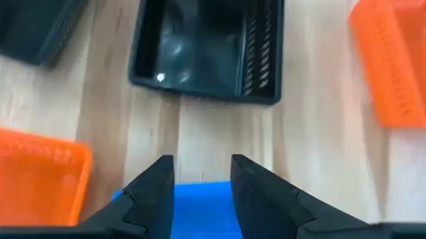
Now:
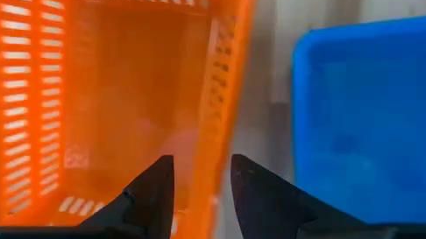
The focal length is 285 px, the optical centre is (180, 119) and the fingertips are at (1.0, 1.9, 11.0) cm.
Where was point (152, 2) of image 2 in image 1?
[38, 157]
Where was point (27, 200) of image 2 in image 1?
out of view
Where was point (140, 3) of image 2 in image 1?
[29, 156]
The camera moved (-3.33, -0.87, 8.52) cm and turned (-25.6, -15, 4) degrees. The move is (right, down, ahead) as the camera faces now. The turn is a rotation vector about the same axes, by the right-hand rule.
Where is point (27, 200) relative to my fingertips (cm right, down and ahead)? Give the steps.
Match in image 1: out of view, so can't triangulate
Estimated depth ≈ 15.7 cm
Right of the camera = (x - centre x) · depth / focal length = (27 - 180) · 15.7 / 285 = -8.4 cm
Down from the camera = (y - centre y) · depth / focal length = (200 - 119) · 15.7 / 285 = 4.5 cm
Offset = (right, down, depth) - fingertips = (-8.4, 4.5, 15.7) - (1.0, 1.9, 11.0) = (-9.4, 2.6, 4.7) cm
Between the fingers? no
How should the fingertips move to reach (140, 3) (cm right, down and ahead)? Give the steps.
Match in image 1: (29, 156)
Lens distortion: small
With the camera's turn undone = (29, 156) rotated by (25.6, 15, -4) degrees = (110, 35)
Disparity in y = 35 - 3 = 32 px
Pixels from centre = 35 - 119 = -84 px
Depth = (focal length · move down - pixels from centre · move ahead) / disparity = (285 · (-0.87) - (-84) · 8.52) / 32 = (-247.95 - (-715.68)) / 32 = 467.73 / 32 = 14.6 cm
Right of the camera = (x - centre x) · depth / focal length = (140 - 180) · 14.6 / 285 = -2.0 cm
Down from the camera = (y - centre y) · depth / focal length = (3 - 119) · 14.6 / 285 = -5.9 cm
Offset = (right, down, depth) - fingertips = (-2.0, -5.9, 14.6) - (1.0, 1.9, 11.0) = (-3.0, -7.8, 3.6) cm
Between the fingers? no
